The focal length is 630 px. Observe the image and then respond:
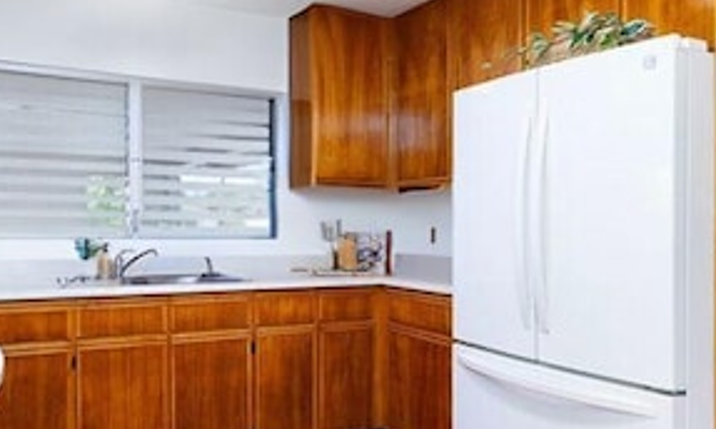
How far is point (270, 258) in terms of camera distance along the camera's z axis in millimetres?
3589

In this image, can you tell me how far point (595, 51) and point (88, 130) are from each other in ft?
7.40

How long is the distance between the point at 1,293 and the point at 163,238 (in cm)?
102

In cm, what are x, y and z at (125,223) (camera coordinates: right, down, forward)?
(-123, 5, 314)

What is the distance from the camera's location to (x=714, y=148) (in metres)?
2.08

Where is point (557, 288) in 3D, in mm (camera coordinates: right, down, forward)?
(604, 247, 2204)

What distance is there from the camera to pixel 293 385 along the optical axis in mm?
3022

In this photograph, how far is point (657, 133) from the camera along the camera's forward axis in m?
2.00

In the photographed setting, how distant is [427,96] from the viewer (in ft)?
11.6

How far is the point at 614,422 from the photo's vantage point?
6.70 feet

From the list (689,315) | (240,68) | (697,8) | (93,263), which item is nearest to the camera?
(689,315)

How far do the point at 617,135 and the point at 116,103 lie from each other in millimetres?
2311

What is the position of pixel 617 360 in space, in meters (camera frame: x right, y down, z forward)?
(0.73, 0.44, 2.05)

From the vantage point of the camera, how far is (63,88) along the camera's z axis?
3012 mm

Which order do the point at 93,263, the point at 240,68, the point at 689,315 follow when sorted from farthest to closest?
the point at 240,68 > the point at 93,263 > the point at 689,315

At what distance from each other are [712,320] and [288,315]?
1663 millimetres

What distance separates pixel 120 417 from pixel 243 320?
0.71 m

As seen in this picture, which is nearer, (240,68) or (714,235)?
(714,235)

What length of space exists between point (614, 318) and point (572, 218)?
0.33 m

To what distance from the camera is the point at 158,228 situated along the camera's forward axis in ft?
10.7

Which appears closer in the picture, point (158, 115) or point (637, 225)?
point (637, 225)

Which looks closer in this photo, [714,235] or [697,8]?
[714,235]

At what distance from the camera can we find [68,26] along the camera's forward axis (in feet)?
9.67
